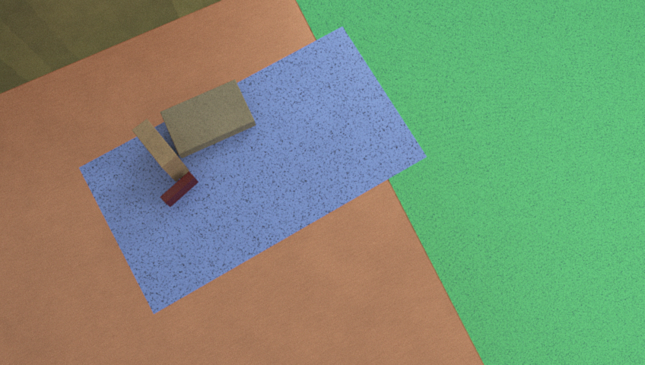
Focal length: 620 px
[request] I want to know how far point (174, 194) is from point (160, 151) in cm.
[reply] Roughly 7 cm.
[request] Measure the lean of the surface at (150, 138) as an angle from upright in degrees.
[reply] Roughly 90°.
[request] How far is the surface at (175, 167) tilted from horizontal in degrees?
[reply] Roughly 90°.
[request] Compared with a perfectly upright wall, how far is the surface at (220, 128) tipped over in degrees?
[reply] Roughly 90°.
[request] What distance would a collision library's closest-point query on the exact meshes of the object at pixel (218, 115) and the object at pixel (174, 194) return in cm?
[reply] Roughly 3 cm.
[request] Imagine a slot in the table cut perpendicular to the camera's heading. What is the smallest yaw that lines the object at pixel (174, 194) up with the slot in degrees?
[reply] Roughly 44°.
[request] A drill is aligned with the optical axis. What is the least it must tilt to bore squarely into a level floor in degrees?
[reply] Roughly 13°.
